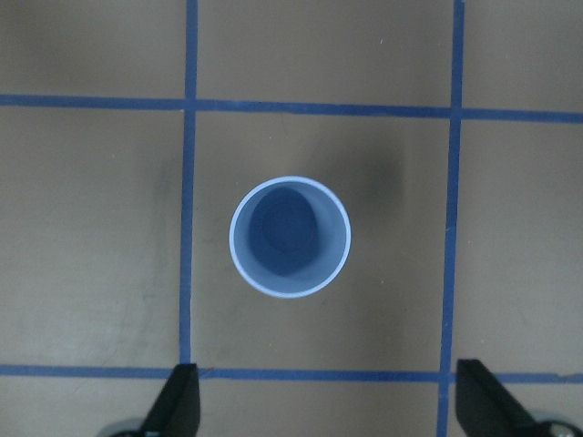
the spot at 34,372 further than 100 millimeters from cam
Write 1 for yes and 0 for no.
1
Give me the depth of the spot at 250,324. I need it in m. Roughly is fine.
0.38 meters.
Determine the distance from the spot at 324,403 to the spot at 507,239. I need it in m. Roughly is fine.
0.22 meters.
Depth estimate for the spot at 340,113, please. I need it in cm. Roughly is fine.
37 centimeters.
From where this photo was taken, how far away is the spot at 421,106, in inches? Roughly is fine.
15 inches.
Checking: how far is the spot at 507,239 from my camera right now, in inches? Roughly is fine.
15 inches.
